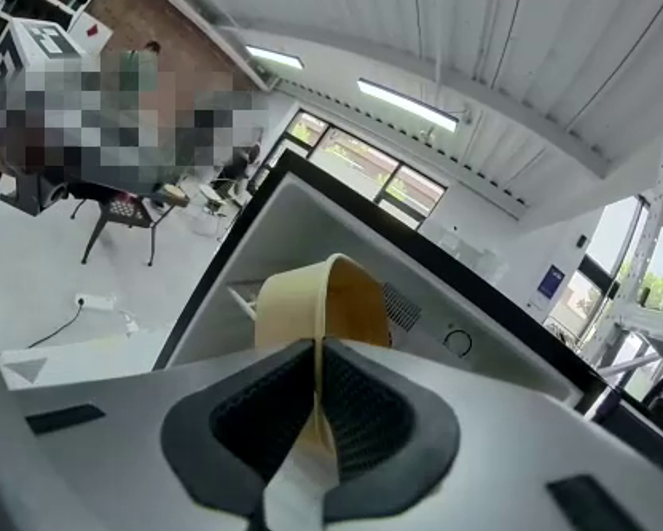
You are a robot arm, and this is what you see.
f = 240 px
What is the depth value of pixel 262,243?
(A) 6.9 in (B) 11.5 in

B

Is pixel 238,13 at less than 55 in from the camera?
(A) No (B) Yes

A

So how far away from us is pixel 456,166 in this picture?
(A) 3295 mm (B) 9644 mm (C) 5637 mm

A

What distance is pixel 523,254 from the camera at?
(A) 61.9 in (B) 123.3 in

B

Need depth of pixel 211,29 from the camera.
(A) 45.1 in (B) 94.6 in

B

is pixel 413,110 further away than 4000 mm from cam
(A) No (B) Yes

A

